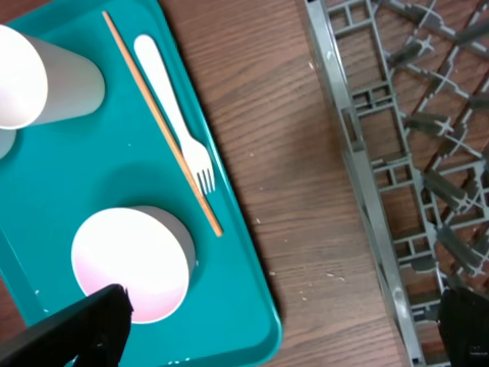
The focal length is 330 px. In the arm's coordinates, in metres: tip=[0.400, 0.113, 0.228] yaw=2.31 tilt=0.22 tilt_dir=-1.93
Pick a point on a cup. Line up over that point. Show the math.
Cup: at (33, 85)
Spot straight below the gripper: (310, 164)
Offset right in the picture ≈ -0.214 m
Offset up in the picture ≈ 0.069 m
Picture right, in the arm's axes = (cos(yaw), sin(yaw)) = (cos(2.31), sin(2.31)) = (-0.674, 0.739)
Picture up, in the arm's axes = (-sin(yaw), cos(yaw)) = (-0.739, -0.674)
Move = offset right × picture right + offset up × picture up = -0.214 × (-0.674, 0.739) + 0.069 × (-0.739, -0.674) = (0.093, -0.205) m
New position = tip + move = (0.400, 0.113) + (0.093, -0.205) = (0.493, -0.092) m
Distance to move = √(0.093² + (-0.205)²) = 0.225 m
Lined up before the move (within 0.02 m)? 0.225 ≥ 0.02, so no
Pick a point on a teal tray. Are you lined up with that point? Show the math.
Teal tray: at (89, 163)
Spot straight below the gripper: (310, 164)
Offset right in the picture ≈ -0.233 m
Offset up in the picture ≈ -0.006 m
Picture right, in the arm's axes = (cos(yaw), sin(yaw)) = (cos(2.31), sin(2.31)) = (-0.674, 0.739)
Picture up, in the arm's axes = (-sin(yaw), cos(yaw)) = (-0.739, -0.674)
Move = offset right × picture right + offset up × picture up = -0.233 × (-0.674, 0.739) + (-0.006) × (-0.739, -0.674) = (0.161, -0.168) m
New position = tip + move = (0.400, 0.113) + (0.161, -0.168) = (0.561, -0.055) m
Distance to move = √(0.161² + (-0.168)²) = 0.233 m
Lined up (within 0.02 m)? 0.233 ≥ 0.02, so no
